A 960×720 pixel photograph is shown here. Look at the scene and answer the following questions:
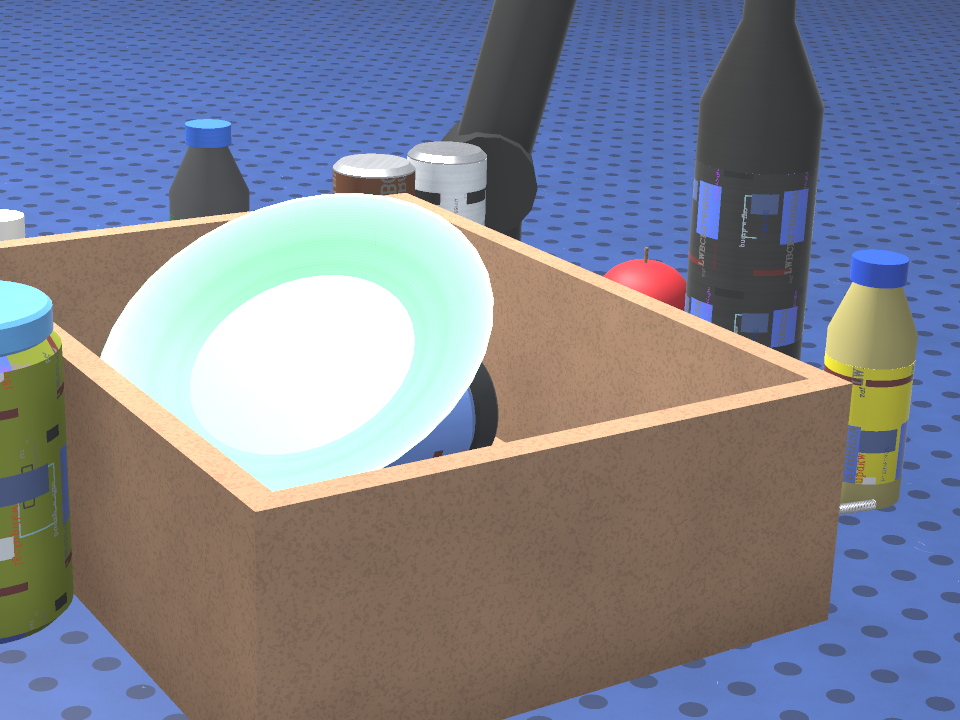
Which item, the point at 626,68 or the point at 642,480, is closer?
the point at 642,480

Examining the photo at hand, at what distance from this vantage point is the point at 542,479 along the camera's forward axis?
731mm

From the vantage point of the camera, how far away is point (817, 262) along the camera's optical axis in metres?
1.454

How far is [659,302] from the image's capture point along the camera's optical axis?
0.925m

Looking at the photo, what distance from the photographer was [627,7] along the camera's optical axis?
2.840m

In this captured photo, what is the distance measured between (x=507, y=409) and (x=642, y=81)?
124.4 cm

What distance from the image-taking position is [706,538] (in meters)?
0.793

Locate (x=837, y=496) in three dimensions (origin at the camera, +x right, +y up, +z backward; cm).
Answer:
(16.6, -6.3, -83.3)

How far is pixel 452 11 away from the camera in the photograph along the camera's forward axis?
2.737 m

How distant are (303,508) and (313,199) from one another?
0.356m

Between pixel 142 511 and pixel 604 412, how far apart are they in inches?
11.52

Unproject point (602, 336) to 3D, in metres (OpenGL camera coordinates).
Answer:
(0.065, 0.012, -0.952)

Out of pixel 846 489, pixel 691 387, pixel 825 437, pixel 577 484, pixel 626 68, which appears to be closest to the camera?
pixel 577 484

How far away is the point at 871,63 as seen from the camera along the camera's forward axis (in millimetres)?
2399

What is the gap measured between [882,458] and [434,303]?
0.847ft

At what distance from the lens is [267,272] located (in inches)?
38.81

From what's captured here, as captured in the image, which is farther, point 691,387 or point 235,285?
point 235,285
